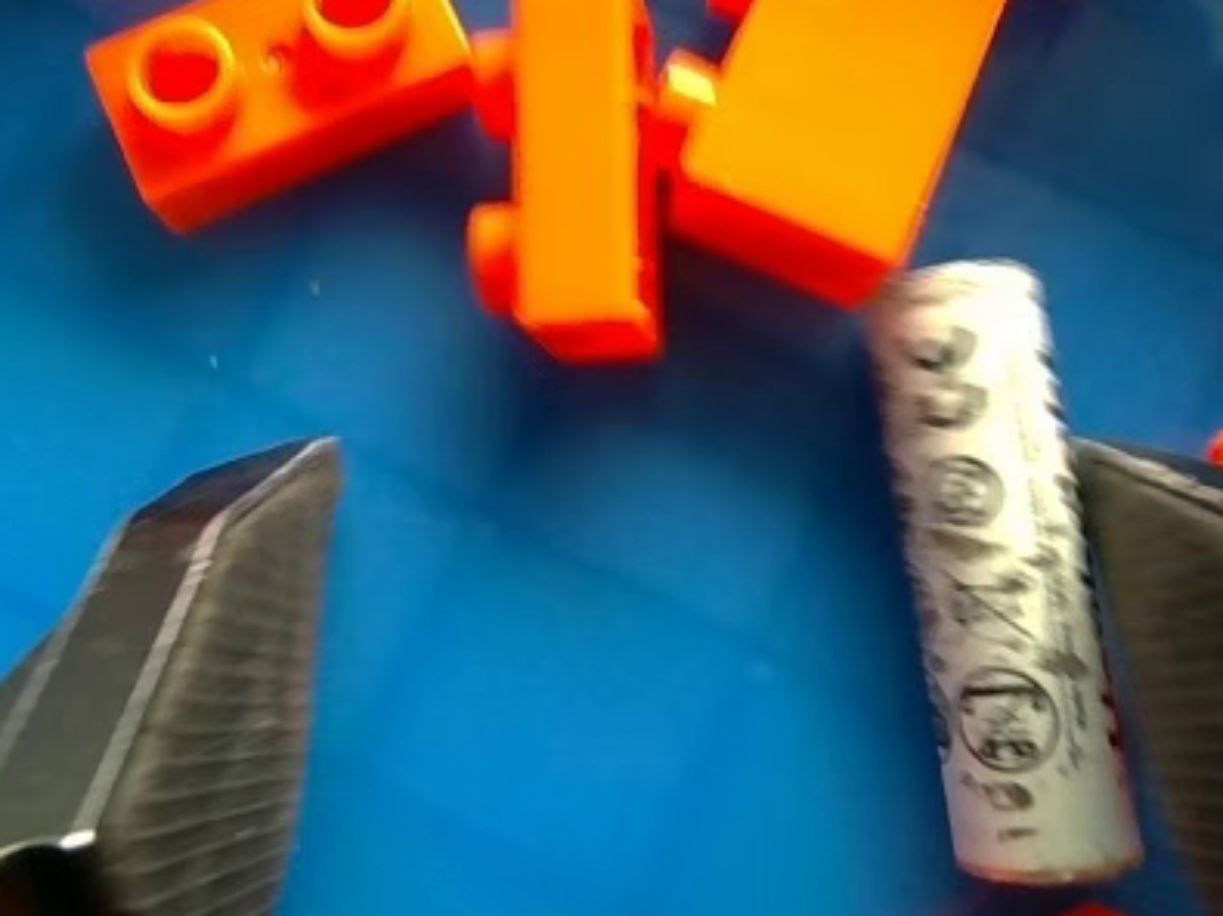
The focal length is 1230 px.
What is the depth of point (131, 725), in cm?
6.3
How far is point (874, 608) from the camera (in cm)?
11.0
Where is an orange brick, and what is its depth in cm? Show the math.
Position in the image: (846, 85)
Endpoints: (739, 37), (956, 129)
Size in the image = sqrt((956 - 739)^2 + (129 - 37)^2) = 236 px
Physical size ≈ 2.0 cm
Distance = focal length * physical size / size in the image = 1230 * 2.0 / 236 = 10.4 cm
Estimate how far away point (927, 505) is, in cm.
10.2
